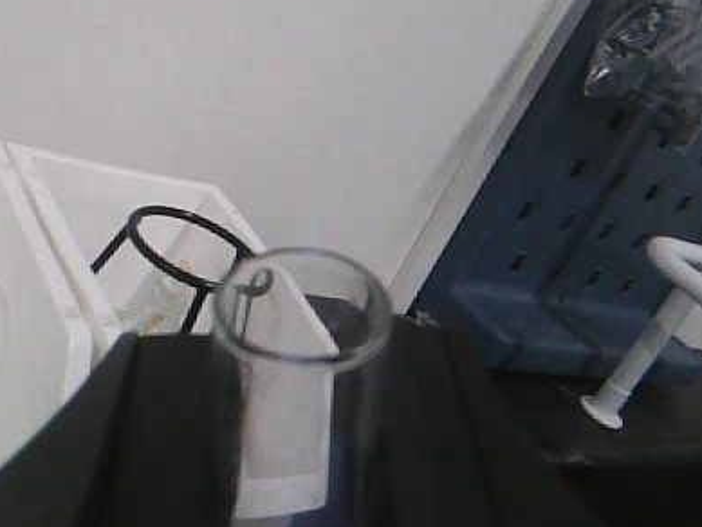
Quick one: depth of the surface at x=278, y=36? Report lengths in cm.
About 63.8cm from the camera.

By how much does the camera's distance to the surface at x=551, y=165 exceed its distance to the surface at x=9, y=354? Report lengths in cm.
That's about 45.6cm.

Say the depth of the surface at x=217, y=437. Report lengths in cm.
It's 9.1cm away.

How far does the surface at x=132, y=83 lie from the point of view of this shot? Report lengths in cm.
It's about 59.7cm away.

